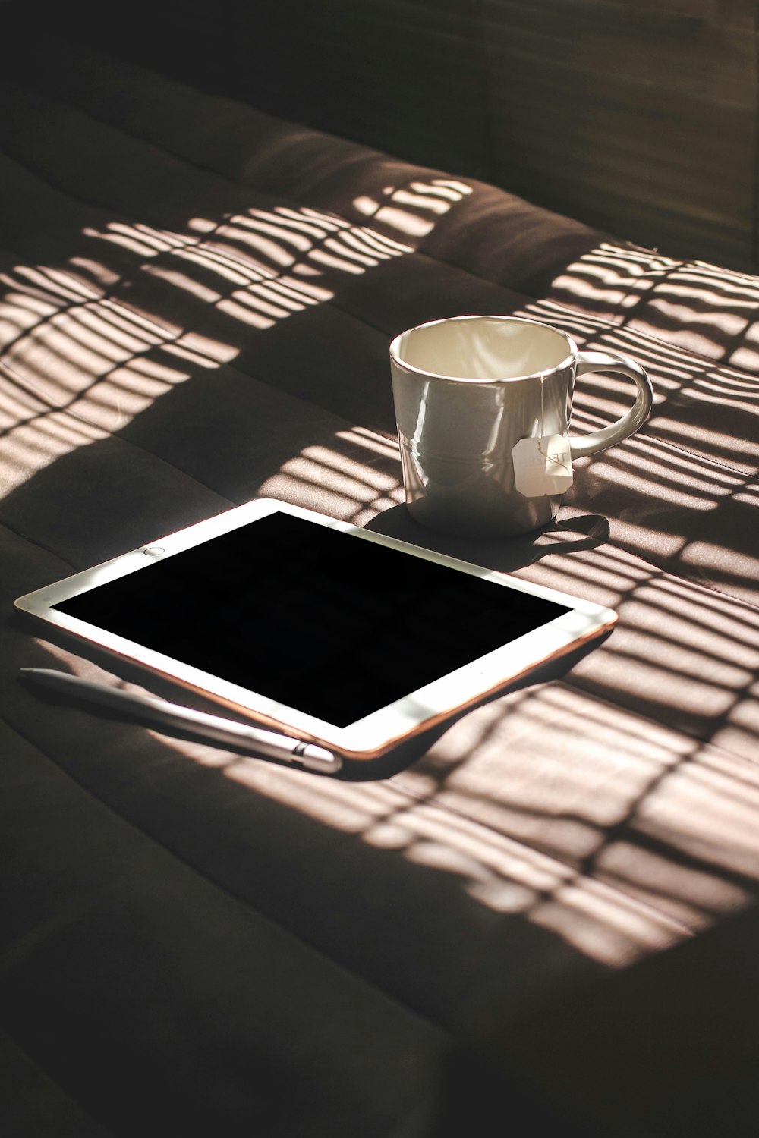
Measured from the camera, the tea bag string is thirty-nine inches away.
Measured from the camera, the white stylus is thirty-three inches away.
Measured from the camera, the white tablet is thirty-six inches away.
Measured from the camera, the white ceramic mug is thirty-eight inches away.
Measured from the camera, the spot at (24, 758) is thirty-three inches away.
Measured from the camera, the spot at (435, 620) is thirty-five inches away.
